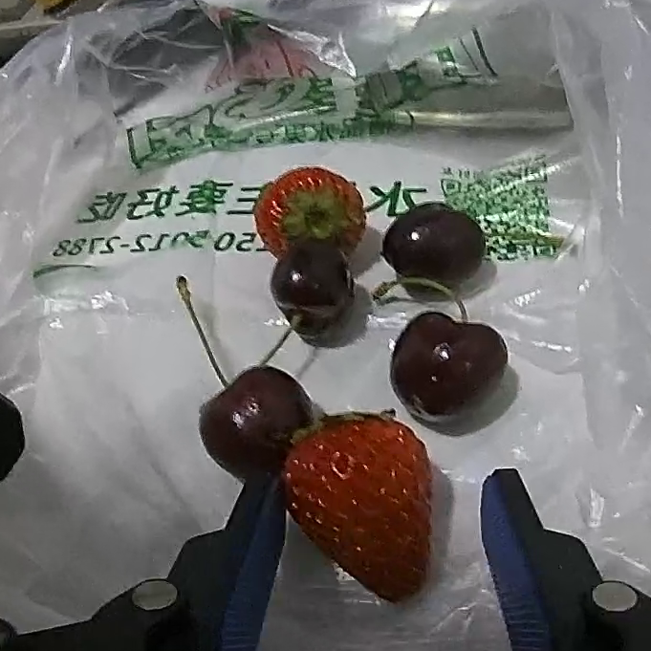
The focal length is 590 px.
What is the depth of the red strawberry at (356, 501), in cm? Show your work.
Real size ≈ 3.4 cm
Endpoints: (356, 579), (358, 413)
Size in pixels = √((358 − 356)² + (579 − 413)²) = 166 px
Distance = focal length × real size / size in pixels = 590 × 3.4 / 166 = 12.1 cm
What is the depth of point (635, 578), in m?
0.116
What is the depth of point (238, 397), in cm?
13.4
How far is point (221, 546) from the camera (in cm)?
9.3
